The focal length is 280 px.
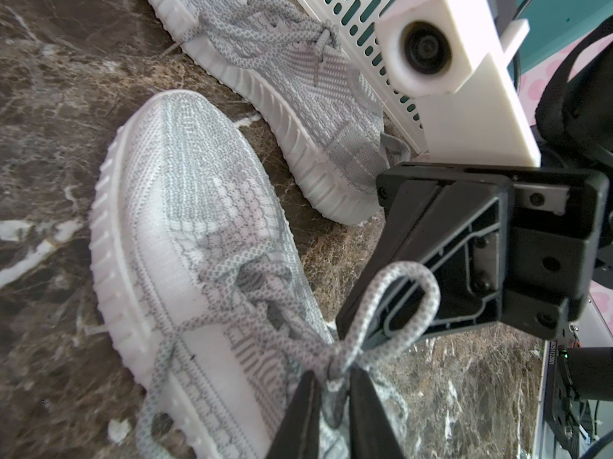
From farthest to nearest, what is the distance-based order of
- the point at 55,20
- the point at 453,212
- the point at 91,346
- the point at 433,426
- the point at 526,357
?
the point at 526,357 > the point at 433,426 > the point at 55,20 > the point at 91,346 > the point at 453,212

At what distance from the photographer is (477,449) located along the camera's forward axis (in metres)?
0.24

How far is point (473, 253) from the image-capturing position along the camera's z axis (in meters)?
0.12

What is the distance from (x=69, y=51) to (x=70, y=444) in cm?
17.8

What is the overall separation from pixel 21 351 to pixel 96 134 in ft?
0.32

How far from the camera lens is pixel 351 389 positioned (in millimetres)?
83

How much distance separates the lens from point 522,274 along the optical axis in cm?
11.7

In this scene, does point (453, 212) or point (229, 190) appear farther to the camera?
point (229, 190)

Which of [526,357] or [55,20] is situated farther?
[526,357]

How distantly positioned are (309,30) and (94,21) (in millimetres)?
125

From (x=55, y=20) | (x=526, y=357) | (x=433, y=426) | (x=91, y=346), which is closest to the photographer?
(x=91, y=346)

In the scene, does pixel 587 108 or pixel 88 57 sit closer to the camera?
pixel 587 108

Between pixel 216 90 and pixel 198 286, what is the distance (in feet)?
0.46

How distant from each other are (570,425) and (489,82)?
451 mm

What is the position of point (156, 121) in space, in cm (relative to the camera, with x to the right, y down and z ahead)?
(-7.3, -5.0, 14.6)

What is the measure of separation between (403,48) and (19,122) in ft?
0.57

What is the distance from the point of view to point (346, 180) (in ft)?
0.63

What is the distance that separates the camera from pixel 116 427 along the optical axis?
13.1cm

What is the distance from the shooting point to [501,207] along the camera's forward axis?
107mm

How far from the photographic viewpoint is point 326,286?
0.680 feet

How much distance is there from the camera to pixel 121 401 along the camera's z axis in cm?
13.4

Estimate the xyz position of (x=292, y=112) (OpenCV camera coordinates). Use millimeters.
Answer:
(-9, -72, 186)

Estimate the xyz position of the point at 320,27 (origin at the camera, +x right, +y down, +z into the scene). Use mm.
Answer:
(9, -115, 169)
